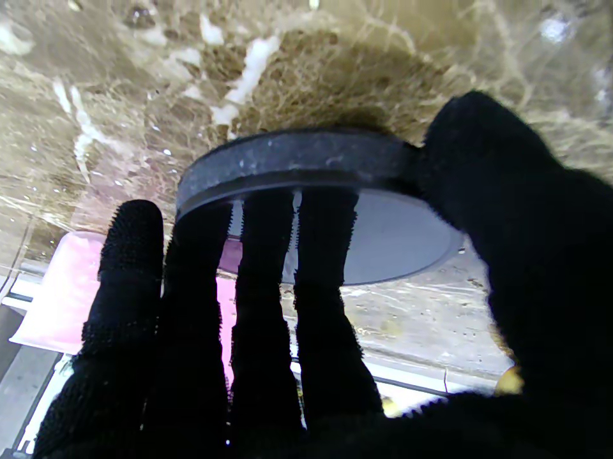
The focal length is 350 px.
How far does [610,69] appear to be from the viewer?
0.300 feet

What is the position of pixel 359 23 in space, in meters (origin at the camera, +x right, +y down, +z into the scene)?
(0.013, -0.050, 0.086)

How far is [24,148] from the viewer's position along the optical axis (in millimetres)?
149

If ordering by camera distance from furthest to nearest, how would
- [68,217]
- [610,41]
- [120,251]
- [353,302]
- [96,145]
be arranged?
[353,302], [68,217], [96,145], [120,251], [610,41]

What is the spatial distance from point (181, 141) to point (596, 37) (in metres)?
0.12

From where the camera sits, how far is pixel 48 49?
0.10 m

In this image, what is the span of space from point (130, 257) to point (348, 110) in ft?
0.27

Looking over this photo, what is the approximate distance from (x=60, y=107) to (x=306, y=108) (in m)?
0.09

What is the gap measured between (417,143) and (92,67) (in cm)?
10.8

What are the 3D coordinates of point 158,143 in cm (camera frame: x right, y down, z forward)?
(-6.0, -3.5, 13.5)

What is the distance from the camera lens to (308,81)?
102 mm

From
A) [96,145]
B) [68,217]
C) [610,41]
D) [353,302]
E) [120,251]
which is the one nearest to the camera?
[610,41]

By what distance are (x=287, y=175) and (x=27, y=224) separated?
0.25 metres

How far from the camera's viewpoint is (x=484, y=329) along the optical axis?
1.003 ft

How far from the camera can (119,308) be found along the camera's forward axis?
0.10 metres

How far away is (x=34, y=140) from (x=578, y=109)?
7.88 inches

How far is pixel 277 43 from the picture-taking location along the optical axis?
92 millimetres

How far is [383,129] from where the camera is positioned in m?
0.12

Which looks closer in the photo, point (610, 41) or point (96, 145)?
point (610, 41)

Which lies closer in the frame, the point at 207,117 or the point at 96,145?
the point at 207,117

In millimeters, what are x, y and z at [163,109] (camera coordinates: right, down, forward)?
(-51, -43, 118)

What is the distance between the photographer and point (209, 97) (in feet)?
0.36

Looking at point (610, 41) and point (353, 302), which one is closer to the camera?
point (610, 41)
